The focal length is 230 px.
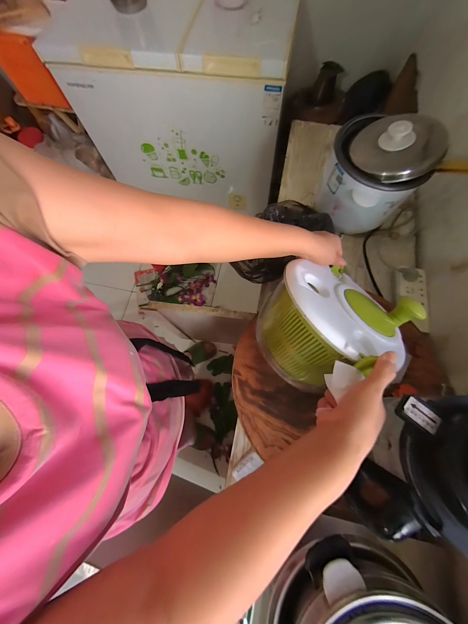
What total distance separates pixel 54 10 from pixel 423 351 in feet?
5.731

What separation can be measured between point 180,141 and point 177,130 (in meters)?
0.043

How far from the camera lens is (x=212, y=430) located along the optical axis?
1137 mm

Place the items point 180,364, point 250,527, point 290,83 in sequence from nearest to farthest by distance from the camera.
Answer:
point 250,527, point 180,364, point 290,83

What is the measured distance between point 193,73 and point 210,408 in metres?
1.368

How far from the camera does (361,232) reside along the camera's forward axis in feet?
2.196

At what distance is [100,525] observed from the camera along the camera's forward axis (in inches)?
8.19

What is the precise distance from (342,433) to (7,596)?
10.79 inches

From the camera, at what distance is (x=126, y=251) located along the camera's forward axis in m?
0.257

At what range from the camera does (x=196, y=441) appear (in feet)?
3.638

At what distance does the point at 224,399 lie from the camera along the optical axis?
1.224m

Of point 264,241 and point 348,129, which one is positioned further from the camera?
point 348,129

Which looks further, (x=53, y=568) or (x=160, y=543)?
(x=160, y=543)

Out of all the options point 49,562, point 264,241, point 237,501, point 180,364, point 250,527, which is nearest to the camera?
point 49,562

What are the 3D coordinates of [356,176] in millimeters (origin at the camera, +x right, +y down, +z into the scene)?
(284, -316, 530)

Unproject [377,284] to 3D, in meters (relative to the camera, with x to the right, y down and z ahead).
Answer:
(0.421, -0.081, 0.668)

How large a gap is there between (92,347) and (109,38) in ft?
4.433

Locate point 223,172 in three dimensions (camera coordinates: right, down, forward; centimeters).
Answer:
(-5.4, -70.7, 115.2)

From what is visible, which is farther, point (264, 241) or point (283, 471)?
point (264, 241)

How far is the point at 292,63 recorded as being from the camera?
3.265 feet

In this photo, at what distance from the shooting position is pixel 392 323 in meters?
0.386

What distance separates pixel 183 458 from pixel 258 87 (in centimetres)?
154.7

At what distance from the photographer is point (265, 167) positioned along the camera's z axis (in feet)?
3.573
